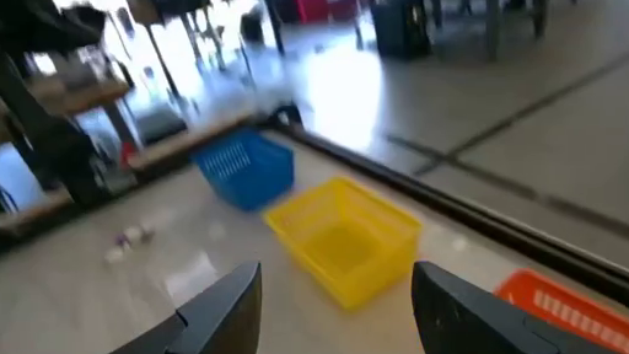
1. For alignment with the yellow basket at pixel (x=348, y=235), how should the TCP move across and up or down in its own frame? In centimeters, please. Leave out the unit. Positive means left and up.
[-3.8, -13.5]
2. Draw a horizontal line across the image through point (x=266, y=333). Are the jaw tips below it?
no
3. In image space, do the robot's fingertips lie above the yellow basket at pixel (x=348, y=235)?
no
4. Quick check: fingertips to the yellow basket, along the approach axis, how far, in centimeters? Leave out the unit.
35.0
